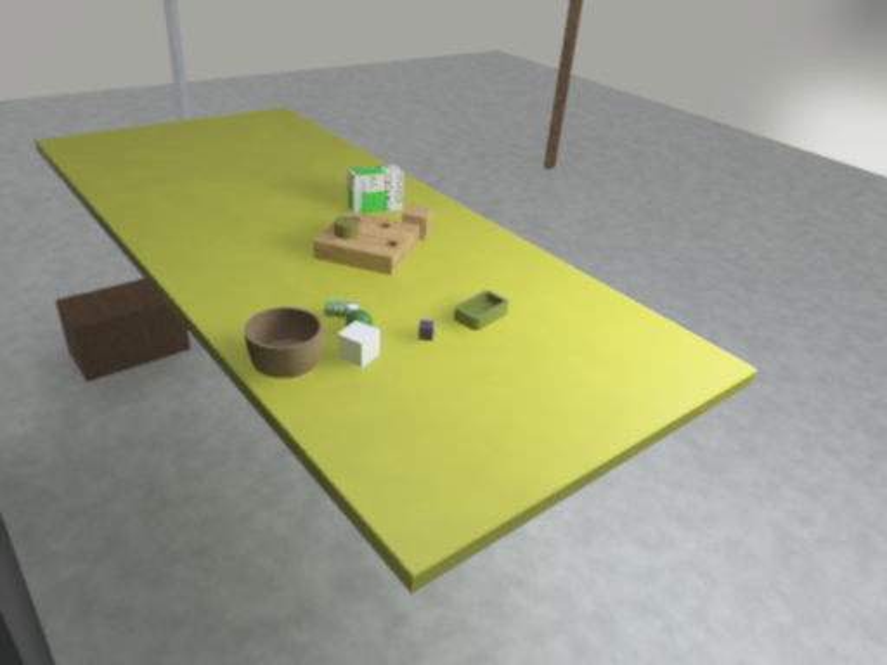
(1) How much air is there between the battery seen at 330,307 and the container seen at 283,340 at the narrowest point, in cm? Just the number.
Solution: 6.7
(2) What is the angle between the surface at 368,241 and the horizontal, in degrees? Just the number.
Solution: 1
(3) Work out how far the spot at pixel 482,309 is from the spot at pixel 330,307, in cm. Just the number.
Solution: 24.3
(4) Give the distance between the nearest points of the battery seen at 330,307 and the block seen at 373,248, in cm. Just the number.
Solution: 13.6
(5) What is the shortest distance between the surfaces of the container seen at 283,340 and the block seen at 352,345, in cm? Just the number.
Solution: 2.1
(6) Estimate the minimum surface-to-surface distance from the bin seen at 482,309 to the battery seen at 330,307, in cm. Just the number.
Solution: 14.9
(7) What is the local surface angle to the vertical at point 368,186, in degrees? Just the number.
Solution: 0
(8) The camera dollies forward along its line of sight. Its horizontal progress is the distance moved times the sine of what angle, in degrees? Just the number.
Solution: 57
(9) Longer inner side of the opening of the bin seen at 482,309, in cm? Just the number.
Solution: 7.1
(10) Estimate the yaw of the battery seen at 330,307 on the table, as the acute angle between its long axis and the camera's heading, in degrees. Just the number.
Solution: 89
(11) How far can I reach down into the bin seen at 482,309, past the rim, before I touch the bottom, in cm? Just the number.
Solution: 1.6
